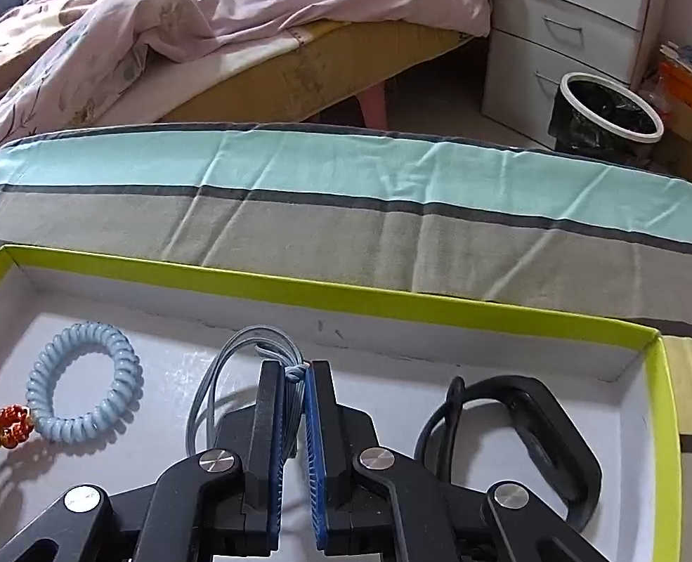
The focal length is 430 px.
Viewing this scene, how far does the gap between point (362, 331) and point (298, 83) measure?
0.676 metres

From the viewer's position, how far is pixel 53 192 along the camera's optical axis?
0.232 metres

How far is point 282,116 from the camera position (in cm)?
72.7

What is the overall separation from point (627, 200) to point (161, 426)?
24.5cm

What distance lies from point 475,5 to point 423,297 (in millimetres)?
960

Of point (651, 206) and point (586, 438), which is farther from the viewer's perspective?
point (651, 206)

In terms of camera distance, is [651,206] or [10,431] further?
[651,206]

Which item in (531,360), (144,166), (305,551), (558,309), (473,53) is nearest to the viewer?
(305,551)

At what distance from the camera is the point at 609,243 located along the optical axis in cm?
18.2

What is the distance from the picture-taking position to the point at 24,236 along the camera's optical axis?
0.211 metres

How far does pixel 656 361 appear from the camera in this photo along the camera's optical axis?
0.116 metres

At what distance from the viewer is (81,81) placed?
1.477 feet

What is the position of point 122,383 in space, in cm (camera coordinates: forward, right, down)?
(14.5, -8.3, 4.0)

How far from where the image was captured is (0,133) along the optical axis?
38.9 cm

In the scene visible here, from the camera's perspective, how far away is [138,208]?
0.214 m

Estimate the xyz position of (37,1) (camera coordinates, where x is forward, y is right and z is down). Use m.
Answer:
(1.133, -1.203, -1.138)
